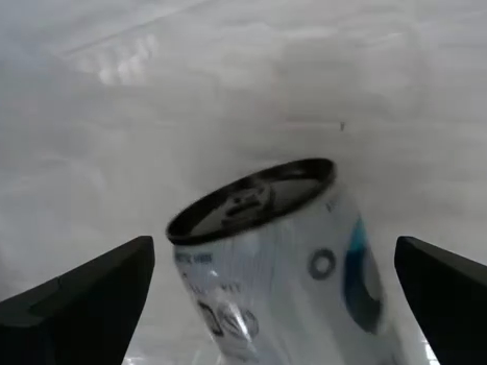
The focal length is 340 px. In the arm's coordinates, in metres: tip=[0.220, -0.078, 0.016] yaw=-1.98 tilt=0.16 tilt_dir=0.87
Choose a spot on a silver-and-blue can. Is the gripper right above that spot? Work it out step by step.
Silver-and-blue can: at (281, 260)
Spot straight below the gripper: (272, 250)
Error right in the image ≈ 0.004 m
Error up in the image ≈ 0.011 m (as if seen from straight overhead; perspective puts the point's pixel below the landing spot)
Image right, in the arm's axes = (cos(yaw), sin(yaw)) = (cos(-1.98), sin(-1.98)) = (-0.398, -0.917)
Image up, in the arm's axes = (-sin(yaw), cos(yaw)) = (0.917, -0.398)
Move = error right · image right + error up · image up = 0.004 · (-0.398, -0.917) + 0.011 · (0.917, -0.398) = (0.008, -0.008) m
Goal = tip + move = (0.220, -0.078) + (0.008, -0.008) = (0.228, -0.086) m
Distance to move = √(0.008² + (-0.008)²) = 0.011 m
Lined up (within 0.02 m)? 0.011 < 0.02, so yes
